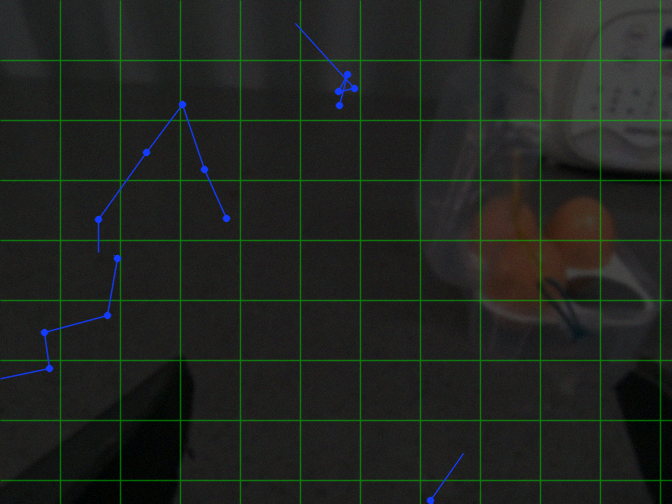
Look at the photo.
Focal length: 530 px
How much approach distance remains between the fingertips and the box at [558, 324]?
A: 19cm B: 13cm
B

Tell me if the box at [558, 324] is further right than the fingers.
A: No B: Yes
B

